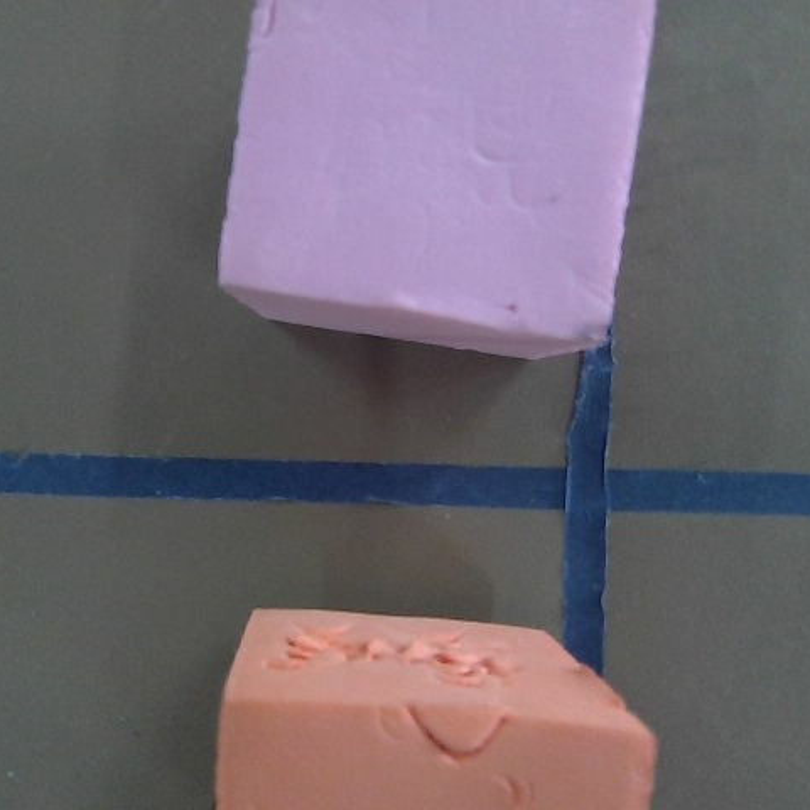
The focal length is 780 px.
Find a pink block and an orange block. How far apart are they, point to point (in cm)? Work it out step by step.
Pink block: pixel (436, 162), depth ≈ 12.4 cm
Orange block: pixel (426, 719), depth ≈ 11.4 cm
Offset across the image ≈ 8.4 cm
Depth offset = 12.4 - 11.4 = 1.0 cm
Distance = sqrt(offset across the image^2 + depth offset^2) = sqrt(8.4^2 + 1.0^2) = 8.5 cm
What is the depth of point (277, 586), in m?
0.183
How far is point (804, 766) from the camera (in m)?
0.181
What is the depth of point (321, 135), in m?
0.125
